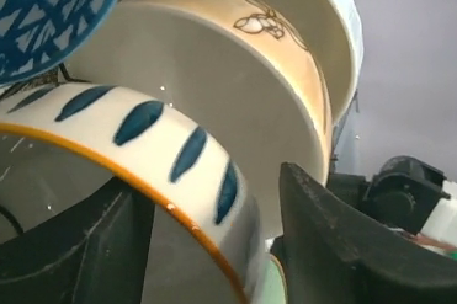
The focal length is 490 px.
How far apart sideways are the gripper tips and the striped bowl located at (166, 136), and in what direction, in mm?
left 13 mm
